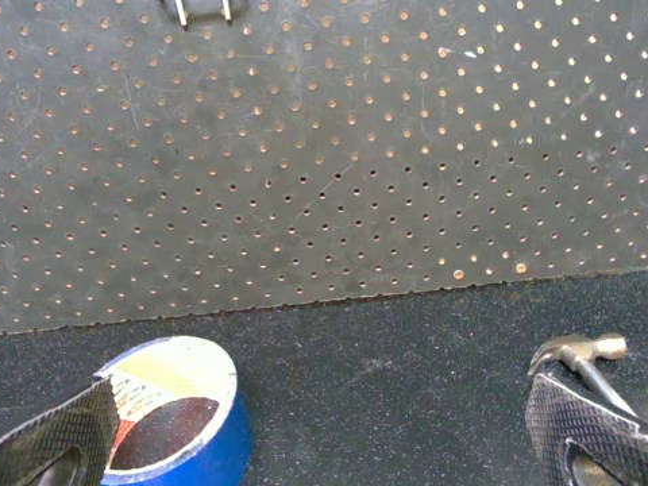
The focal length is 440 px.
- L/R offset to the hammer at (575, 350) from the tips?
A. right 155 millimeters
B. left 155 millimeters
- A. right 155 millimeters
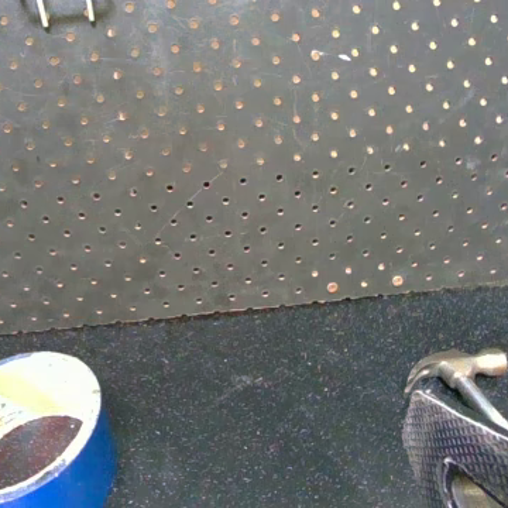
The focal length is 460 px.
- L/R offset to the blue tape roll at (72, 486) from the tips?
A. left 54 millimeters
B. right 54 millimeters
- A. left 54 millimeters
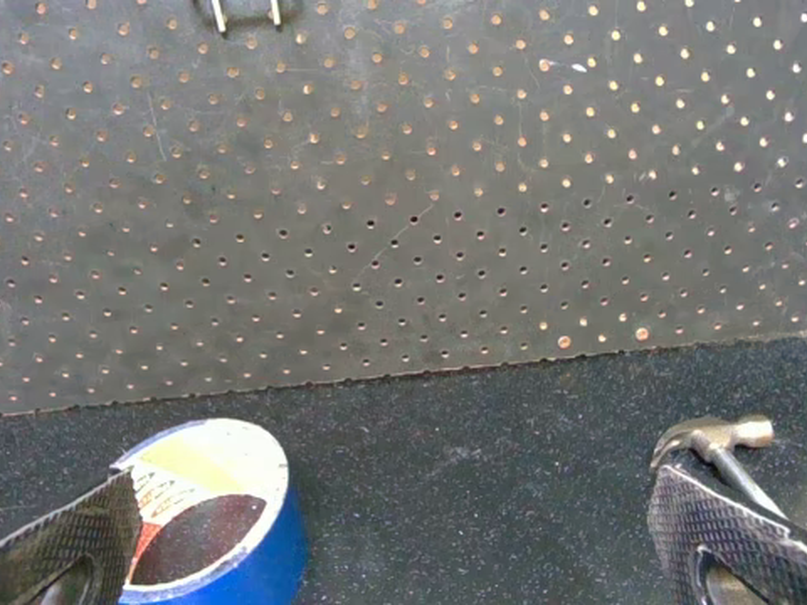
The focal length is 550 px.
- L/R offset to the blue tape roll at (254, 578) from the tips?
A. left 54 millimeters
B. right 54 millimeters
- A. left 54 millimeters
